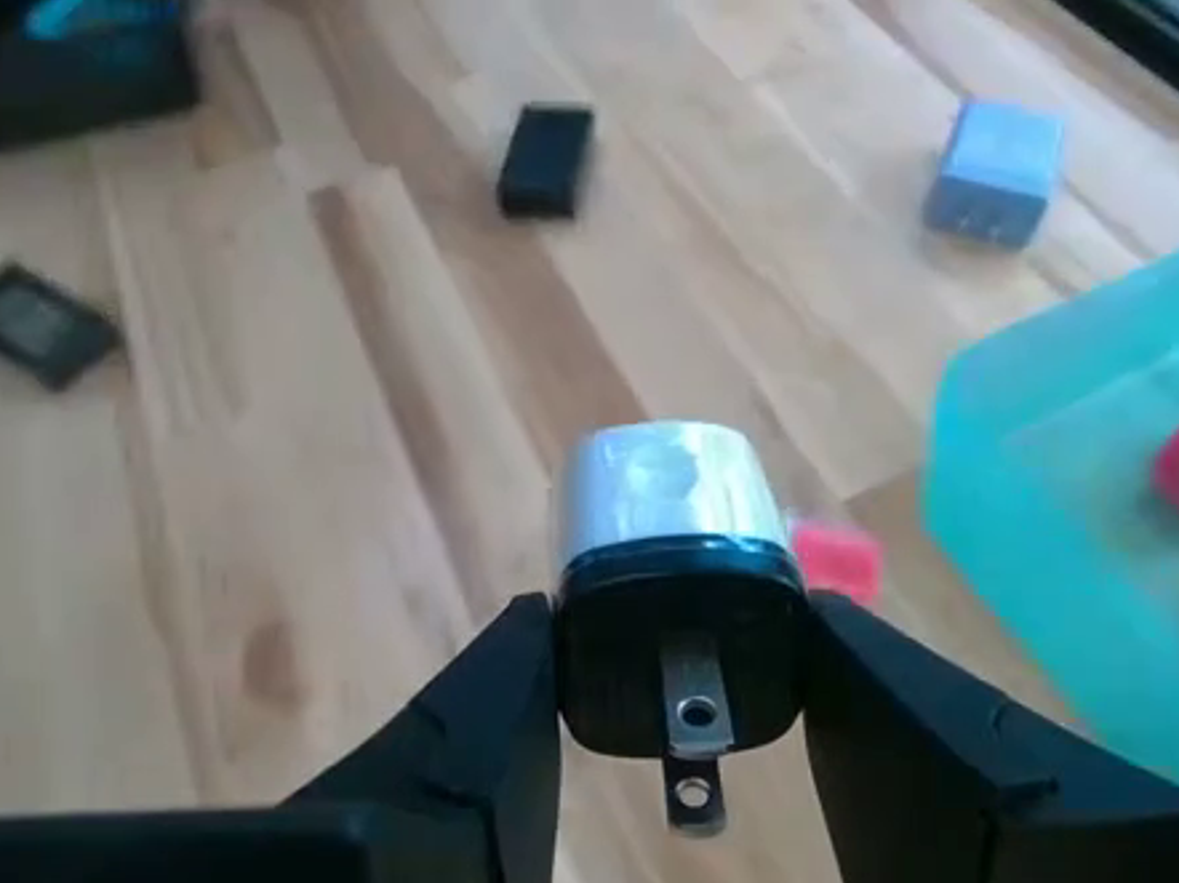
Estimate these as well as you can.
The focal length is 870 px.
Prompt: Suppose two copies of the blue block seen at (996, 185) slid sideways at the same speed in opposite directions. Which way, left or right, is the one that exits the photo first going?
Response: right

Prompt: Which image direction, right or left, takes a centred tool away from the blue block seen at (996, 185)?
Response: left

